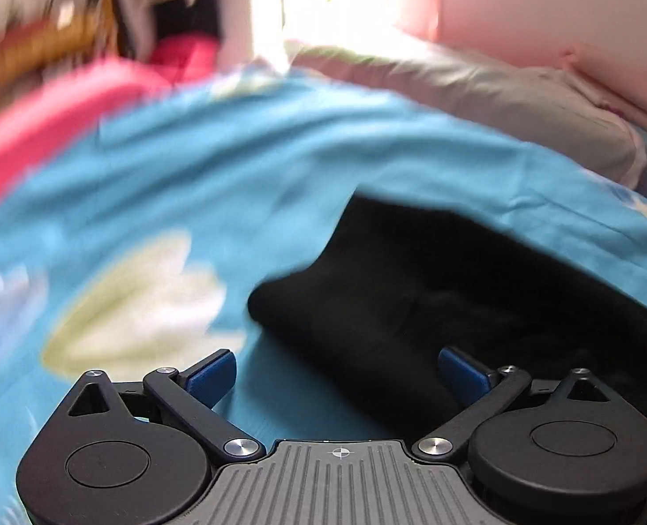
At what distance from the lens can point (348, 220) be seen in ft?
0.645

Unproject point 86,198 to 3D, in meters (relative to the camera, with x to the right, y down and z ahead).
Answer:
(-0.215, -0.059, 0.240)

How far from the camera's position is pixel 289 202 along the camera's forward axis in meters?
0.232

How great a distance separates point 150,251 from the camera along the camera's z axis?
0.661 ft

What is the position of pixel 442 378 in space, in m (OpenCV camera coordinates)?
(0.047, 0.046, 0.120)

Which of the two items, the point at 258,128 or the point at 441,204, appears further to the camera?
the point at 258,128

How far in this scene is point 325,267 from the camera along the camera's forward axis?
17.2 centimetres

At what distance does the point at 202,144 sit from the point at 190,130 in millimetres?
53

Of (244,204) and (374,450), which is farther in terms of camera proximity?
(244,204)

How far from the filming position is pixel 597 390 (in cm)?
6.7

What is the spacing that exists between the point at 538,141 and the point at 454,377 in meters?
0.697

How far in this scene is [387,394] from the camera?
12.1 cm

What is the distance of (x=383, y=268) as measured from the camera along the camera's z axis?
0.173m

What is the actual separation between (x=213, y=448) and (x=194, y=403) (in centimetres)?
2.0

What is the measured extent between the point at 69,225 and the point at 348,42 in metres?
0.788

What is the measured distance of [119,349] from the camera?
0.483ft

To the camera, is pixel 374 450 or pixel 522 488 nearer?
pixel 522 488
